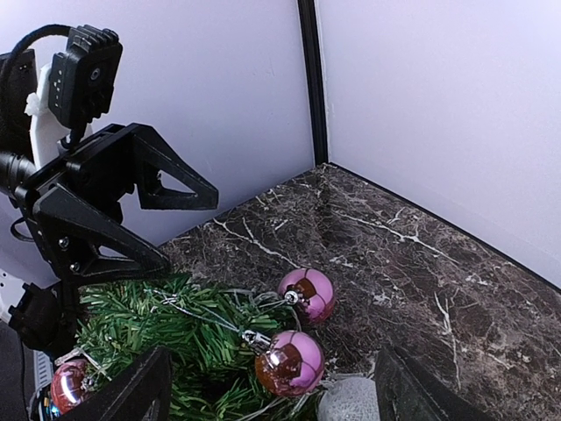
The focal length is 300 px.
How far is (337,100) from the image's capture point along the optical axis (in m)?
0.72

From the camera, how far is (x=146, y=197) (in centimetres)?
21.9

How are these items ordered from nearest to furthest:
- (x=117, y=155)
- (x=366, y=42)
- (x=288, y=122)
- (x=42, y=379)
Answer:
(x=117, y=155)
(x=42, y=379)
(x=366, y=42)
(x=288, y=122)

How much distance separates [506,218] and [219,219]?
0.61 meters

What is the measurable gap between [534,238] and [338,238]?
0.39m

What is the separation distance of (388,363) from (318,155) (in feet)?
2.63

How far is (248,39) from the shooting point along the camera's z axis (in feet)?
1.95

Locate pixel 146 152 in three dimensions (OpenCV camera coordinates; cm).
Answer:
(-8.7, -4.1, 19.3)

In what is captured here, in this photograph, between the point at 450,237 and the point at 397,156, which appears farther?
the point at 397,156

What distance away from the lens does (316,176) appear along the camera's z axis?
30.15 inches

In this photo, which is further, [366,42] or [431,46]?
[366,42]

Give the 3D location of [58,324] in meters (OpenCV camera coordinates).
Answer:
(-0.348, 0.183, 0.379)

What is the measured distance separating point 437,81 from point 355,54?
211 mm

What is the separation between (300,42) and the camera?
66.9cm

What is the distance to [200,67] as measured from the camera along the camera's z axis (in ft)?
1.85

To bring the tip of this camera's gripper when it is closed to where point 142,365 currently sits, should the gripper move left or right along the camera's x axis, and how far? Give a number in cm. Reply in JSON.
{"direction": "left", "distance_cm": 4.0}

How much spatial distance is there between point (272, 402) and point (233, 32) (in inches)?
25.75

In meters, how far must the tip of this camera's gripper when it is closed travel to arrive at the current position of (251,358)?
0.06

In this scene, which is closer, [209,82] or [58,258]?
[58,258]

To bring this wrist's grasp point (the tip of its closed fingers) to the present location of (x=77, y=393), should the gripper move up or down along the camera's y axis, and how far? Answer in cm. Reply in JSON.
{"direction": "down", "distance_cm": 6.2}

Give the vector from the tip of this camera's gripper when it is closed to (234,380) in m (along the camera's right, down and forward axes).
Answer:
(-0.021, 0.041, 0.053)

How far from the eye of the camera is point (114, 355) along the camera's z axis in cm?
13.7

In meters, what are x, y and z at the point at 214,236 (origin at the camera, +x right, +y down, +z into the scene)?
(-0.124, 0.053, 0.631)

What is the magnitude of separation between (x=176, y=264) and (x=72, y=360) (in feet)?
1.41

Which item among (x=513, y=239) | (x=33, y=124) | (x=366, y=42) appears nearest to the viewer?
(x=33, y=124)

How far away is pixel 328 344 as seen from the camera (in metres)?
0.40

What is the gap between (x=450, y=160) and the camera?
20.44 inches
